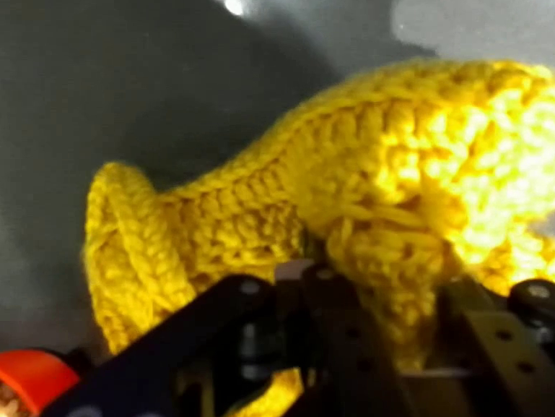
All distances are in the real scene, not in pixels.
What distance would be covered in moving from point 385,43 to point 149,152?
97 millimetres

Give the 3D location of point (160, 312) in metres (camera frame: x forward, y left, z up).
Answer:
(0.148, 0.033, -0.029)

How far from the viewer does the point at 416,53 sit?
19.5 centimetres

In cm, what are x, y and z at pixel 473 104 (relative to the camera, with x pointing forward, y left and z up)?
(12.9, -4.7, 2.5)

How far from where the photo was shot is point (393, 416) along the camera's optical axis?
76 mm

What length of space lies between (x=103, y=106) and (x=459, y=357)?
0.153 m

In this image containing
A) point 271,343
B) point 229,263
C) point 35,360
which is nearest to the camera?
point 271,343

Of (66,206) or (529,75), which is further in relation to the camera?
(66,206)

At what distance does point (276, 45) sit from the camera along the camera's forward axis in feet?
0.640

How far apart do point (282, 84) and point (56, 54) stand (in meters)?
0.085

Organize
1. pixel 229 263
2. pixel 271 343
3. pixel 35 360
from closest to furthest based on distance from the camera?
1. pixel 271 343
2. pixel 229 263
3. pixel 35 360

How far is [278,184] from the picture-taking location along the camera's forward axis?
14.9 centimetres

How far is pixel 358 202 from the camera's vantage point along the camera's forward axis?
131 mm

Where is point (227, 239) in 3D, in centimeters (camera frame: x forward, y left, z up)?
(15.3, 1.4, -0.9)

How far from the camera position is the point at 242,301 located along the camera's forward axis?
0.115 m

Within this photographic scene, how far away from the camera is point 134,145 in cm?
19.9

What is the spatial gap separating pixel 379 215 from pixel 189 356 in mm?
58

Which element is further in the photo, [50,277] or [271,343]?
[50,277]

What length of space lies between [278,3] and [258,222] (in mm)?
89

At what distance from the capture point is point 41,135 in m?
0.198

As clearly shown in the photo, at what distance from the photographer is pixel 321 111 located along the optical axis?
139 millimetres

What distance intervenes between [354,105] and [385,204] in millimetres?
27

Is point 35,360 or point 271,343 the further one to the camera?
point 35,360
